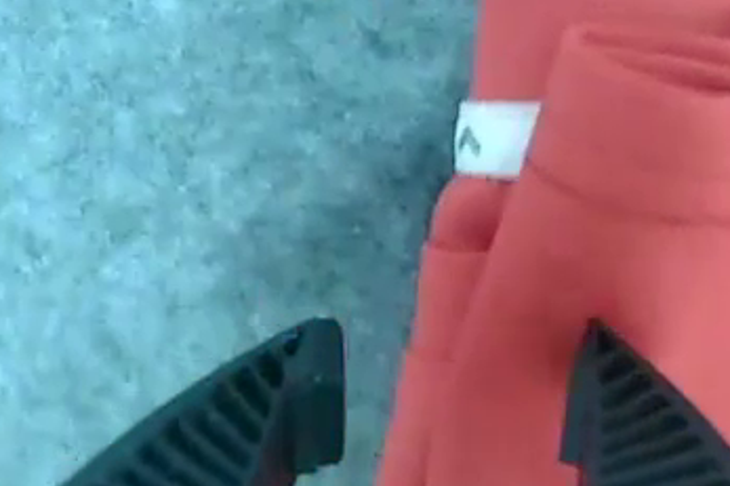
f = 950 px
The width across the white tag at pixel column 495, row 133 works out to 1.1 cm.
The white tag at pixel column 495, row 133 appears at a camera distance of 14.2 cm.
